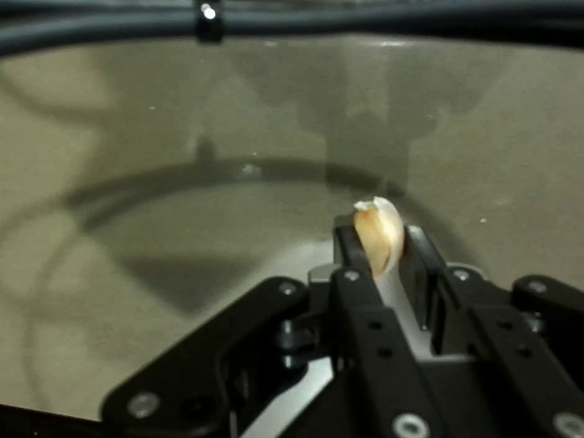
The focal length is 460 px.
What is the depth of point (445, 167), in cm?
19.0
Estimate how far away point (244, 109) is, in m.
0.19
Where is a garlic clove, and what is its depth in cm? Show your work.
Pixel: (376, 216)
Edge pixels: (369, 200), (394, 266)
Size in the image = √((394 − 369)² + (266 − 200)²) = 71 px
Physical size ≈ 2.6 cm
Depth = focal length × physical size / size in the image = 460 × 2.6 / 71 = 16.8 cm
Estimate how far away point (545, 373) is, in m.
0.08
